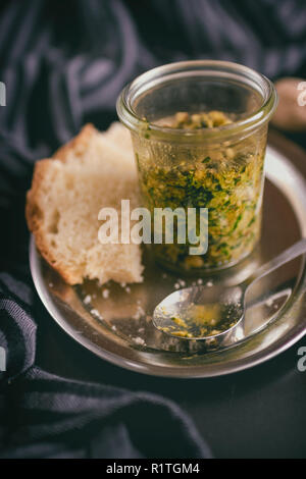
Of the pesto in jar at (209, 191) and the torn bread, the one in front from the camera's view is the pesto in jar.
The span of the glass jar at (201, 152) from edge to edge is 57 mm.
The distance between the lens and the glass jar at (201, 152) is 290 mm.
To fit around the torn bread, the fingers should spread 55 mm.
